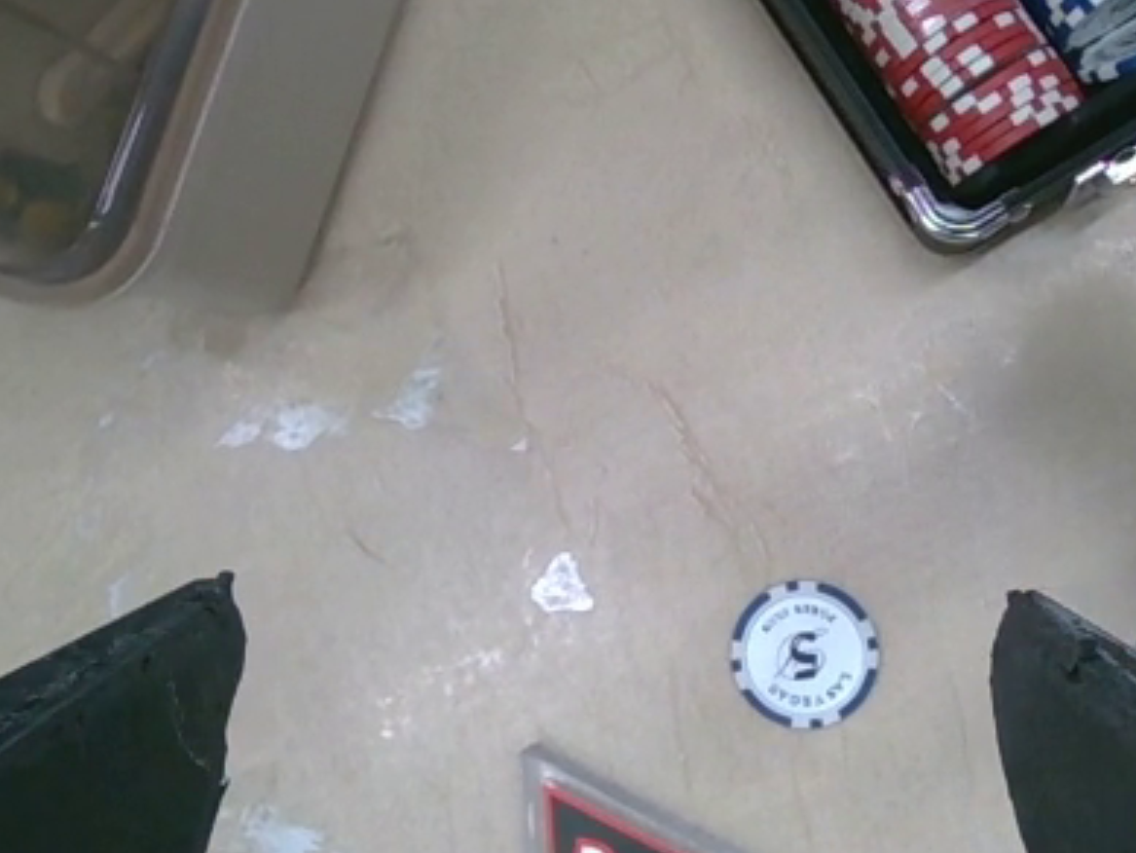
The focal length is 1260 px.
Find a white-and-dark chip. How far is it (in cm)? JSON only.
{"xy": [807, 644], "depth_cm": 34.4}
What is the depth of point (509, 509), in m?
0.36
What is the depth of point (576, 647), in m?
0.35
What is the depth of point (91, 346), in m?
0.38
